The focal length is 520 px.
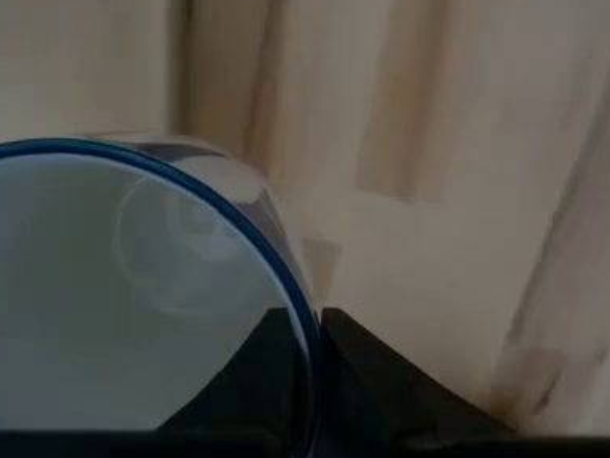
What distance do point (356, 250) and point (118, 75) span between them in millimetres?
139

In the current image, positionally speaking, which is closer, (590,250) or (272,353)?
(272,353)

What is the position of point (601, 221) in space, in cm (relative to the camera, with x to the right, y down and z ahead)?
(13.2, -0.3, 24.1)

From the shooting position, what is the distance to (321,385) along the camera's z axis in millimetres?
91

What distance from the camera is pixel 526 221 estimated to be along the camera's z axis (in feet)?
0.808

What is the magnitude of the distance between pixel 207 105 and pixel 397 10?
9.7cm

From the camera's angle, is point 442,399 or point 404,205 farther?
point 404,205

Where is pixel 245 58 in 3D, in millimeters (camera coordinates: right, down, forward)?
(-28, -80, 242)

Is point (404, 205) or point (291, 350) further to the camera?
point (404, 205)

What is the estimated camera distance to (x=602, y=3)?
0.697ft

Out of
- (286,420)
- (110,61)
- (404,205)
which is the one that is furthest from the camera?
(404,205)

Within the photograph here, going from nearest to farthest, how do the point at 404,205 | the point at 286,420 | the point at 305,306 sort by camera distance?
1. the point at 286,420
2. the point at 305,306
3. the point at 404,205

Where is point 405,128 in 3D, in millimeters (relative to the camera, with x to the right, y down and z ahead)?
(45, -46, 241)

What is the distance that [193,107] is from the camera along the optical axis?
255 millimetres

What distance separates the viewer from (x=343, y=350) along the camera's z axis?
0.084 m

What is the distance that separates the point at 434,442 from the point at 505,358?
0.238 metres

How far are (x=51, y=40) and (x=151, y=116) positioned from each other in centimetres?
5.2

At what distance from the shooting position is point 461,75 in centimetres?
23.0

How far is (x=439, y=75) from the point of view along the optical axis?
231 millimetres

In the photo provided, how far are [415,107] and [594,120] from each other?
0.074 m

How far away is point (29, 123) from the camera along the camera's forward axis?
0.223m

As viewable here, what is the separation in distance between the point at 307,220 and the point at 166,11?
0.117 meters

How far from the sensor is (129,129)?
217 millimetres
